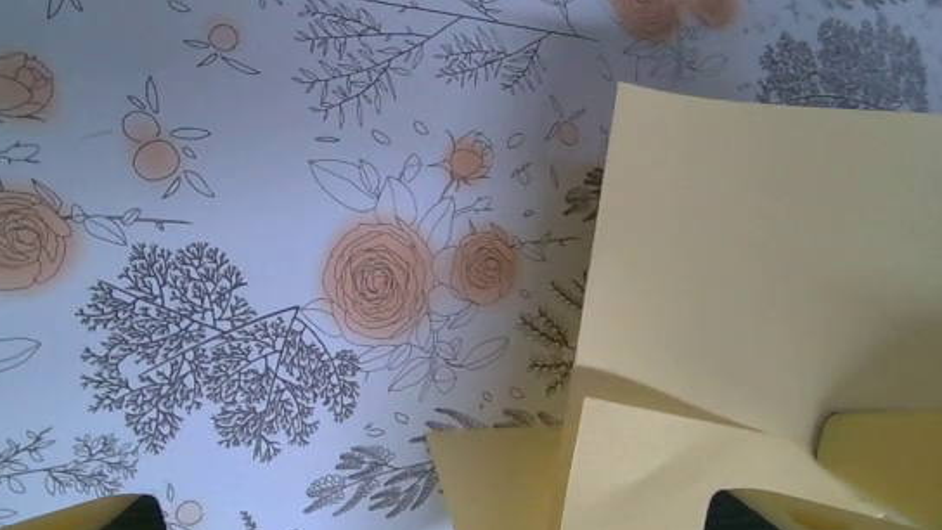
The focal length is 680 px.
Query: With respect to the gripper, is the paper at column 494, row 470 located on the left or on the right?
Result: right
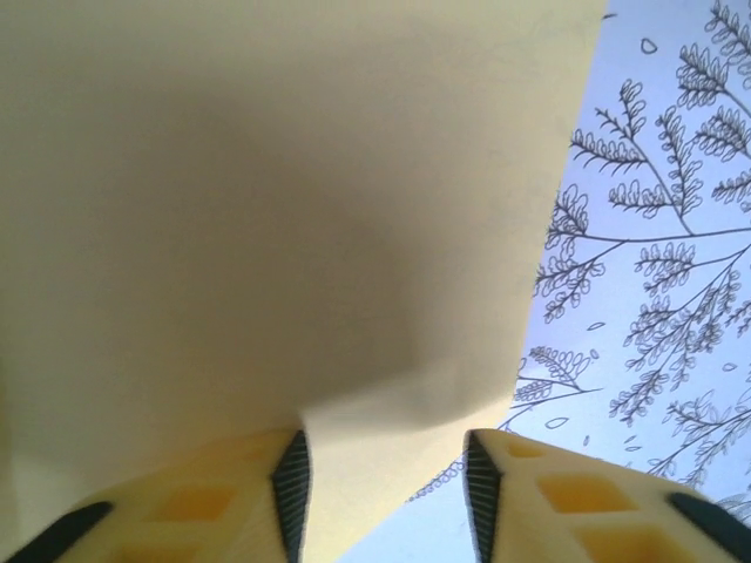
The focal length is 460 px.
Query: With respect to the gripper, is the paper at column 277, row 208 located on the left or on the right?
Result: left
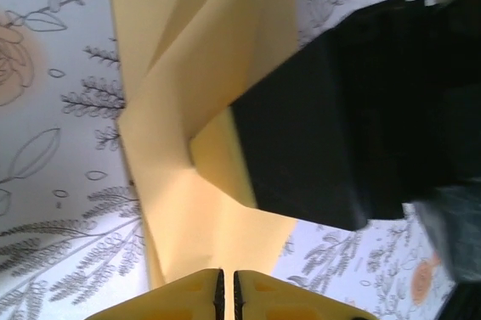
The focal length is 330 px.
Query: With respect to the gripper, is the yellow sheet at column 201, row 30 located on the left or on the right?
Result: left
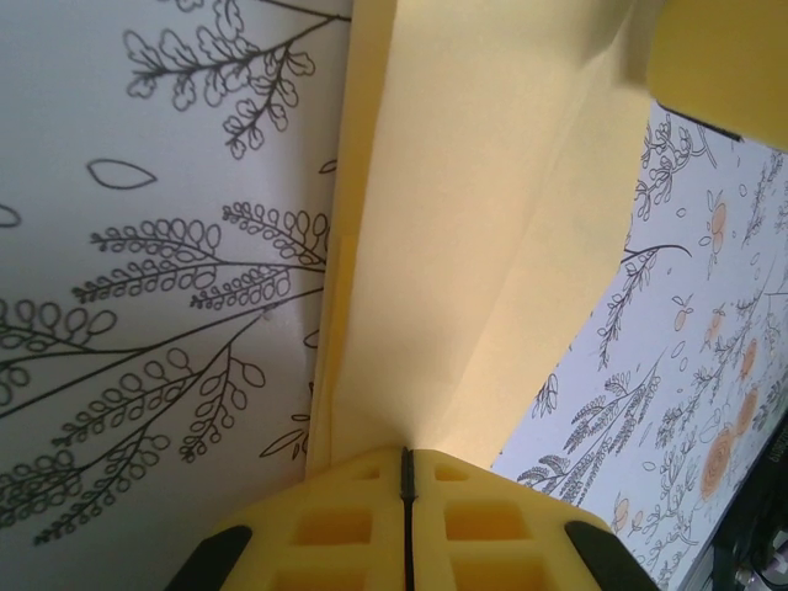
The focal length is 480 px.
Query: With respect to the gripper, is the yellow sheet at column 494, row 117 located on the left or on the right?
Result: right
